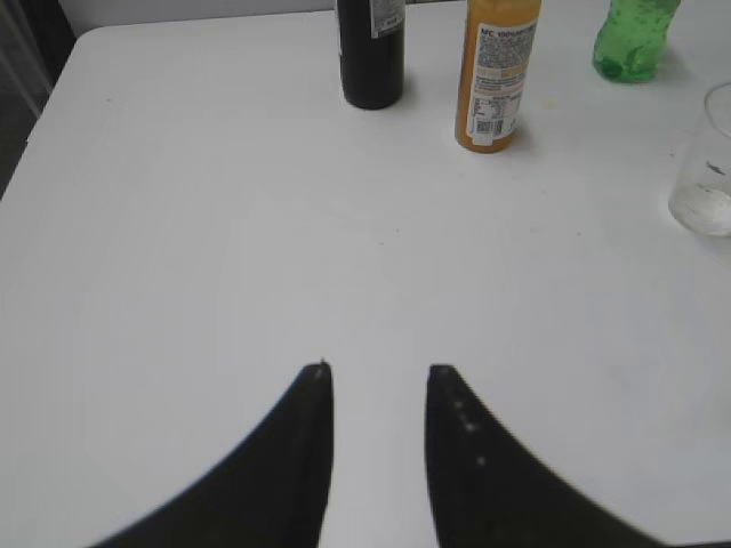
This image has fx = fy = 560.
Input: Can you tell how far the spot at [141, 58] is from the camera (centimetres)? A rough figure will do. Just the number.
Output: 60
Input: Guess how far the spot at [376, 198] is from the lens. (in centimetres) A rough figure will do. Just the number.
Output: 46
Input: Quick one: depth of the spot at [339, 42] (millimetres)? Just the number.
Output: 491
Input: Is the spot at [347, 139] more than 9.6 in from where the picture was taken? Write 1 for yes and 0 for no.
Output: 1
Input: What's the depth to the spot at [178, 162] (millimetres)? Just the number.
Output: 495
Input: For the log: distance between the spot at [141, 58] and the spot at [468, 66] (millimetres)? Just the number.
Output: 363
